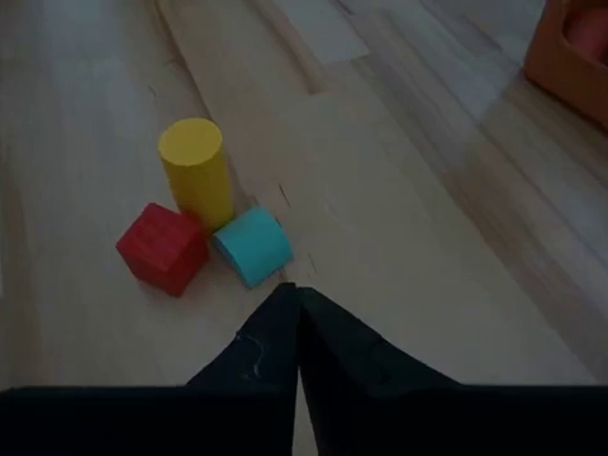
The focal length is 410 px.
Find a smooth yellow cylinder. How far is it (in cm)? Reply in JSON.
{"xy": [190, 143], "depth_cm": 18.6}
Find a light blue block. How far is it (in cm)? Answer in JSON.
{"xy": [252, 245], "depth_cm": 20.7}
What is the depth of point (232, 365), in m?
0.064
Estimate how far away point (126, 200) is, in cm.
24.5
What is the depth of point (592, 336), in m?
0.197
